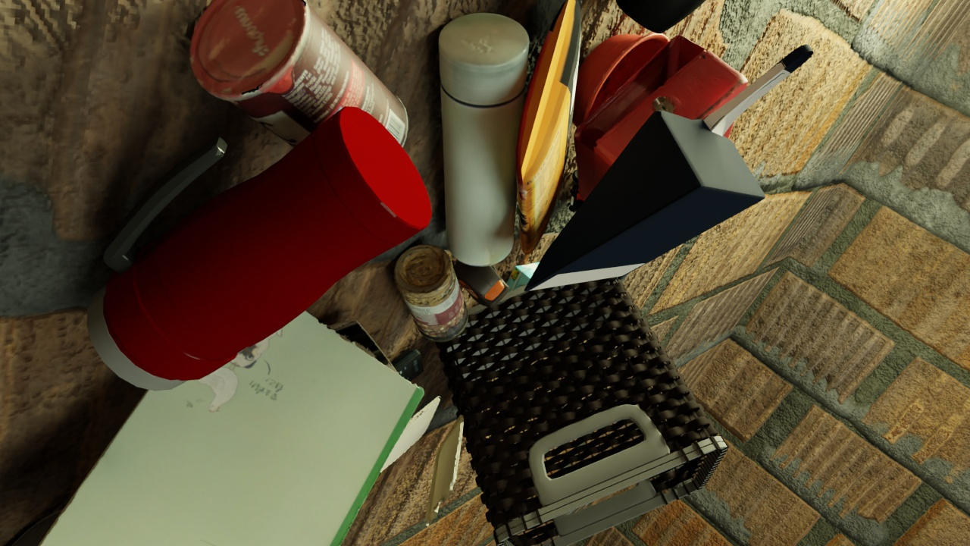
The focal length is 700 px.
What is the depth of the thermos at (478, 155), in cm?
58.3
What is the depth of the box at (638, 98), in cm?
68.5
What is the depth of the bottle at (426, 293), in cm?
68.2
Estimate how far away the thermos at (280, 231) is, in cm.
39.4
